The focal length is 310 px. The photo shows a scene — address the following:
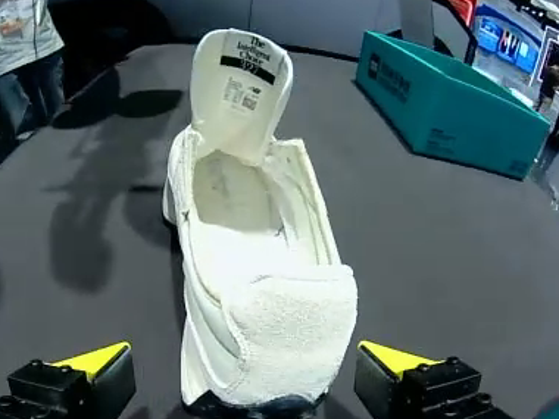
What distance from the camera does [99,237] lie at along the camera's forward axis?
0.245 m

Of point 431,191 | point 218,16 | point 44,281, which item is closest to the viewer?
point 44,281

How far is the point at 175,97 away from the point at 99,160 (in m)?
0.217

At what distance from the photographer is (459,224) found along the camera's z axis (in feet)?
1.125

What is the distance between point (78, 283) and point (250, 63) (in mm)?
207

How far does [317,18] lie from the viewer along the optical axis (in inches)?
87.40

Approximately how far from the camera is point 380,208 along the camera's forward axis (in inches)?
13.28

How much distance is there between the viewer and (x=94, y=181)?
11.95 inches

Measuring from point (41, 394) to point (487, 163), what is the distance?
0.626 meters

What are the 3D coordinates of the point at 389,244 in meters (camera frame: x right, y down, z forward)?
(0.109, 0.033, 0.294)

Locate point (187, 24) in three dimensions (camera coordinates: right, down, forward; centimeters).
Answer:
(-70.0, -154.1, 215.7)

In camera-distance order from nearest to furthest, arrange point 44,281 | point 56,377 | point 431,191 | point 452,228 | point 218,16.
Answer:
point 56,377 < point 44,281 < point 452,228 < point 431,191 < point 218,16

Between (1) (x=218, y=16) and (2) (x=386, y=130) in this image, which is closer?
(2) (x=386, y=130)

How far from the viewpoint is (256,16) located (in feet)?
7.187

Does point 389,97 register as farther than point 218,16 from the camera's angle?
No

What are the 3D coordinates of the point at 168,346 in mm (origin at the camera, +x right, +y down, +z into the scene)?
(-74, 92, 186)

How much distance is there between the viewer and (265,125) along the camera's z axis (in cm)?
19.6

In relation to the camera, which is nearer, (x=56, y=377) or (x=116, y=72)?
(x=56, y=377)

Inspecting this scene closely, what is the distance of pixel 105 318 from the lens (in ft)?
0.623

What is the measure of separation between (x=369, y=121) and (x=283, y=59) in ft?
1.342

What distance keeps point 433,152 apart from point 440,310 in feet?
0.997

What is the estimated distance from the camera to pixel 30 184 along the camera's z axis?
285 millimetres

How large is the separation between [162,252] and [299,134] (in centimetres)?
27.5
